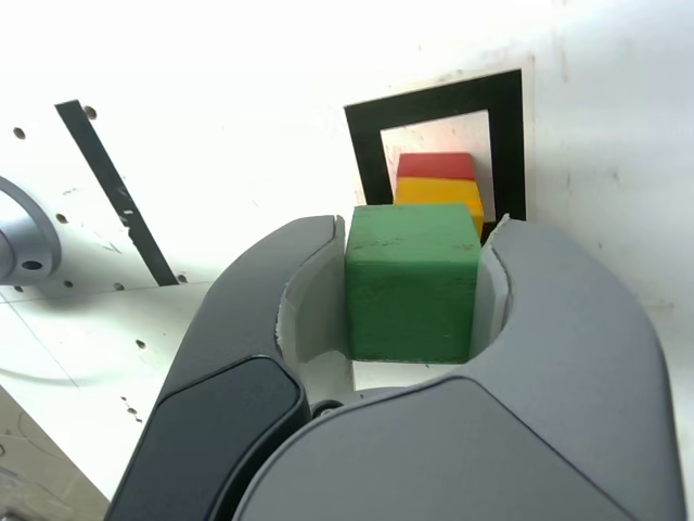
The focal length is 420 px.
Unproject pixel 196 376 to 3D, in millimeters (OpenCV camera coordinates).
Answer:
(-25, 20, 73)

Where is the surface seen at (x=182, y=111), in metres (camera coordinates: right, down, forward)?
(-0.102, -0.095, 0.267)

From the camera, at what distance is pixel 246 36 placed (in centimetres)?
23.6

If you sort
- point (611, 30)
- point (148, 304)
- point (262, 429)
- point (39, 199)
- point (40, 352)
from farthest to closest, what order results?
point (40, 352), point (148, 304), point (39, 199), point (611, 30), point (262, 429)

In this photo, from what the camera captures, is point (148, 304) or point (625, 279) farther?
point (148, 304)

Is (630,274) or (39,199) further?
(39,199)

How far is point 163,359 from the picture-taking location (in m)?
0.41

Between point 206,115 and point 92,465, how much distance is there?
0.53 meters

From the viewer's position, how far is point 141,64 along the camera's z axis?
255 millimetres

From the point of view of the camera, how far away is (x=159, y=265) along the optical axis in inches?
13.43

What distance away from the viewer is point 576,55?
0.21 m

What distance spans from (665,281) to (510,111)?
155 millimetres

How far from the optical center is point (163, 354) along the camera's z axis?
403 mm

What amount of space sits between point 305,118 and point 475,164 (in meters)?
0.11

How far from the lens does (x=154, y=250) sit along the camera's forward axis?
1.094ft

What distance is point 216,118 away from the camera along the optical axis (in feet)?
0.87

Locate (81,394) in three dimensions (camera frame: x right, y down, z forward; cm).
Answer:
(-29.3, 14.9, 46.8)

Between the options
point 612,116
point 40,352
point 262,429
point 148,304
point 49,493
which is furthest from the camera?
point 49,493

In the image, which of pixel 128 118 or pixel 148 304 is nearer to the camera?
pixel 128 118

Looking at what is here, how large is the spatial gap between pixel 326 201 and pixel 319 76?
7.8cm

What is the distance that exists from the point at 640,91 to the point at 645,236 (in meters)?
0.09

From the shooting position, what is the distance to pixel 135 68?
0.26m
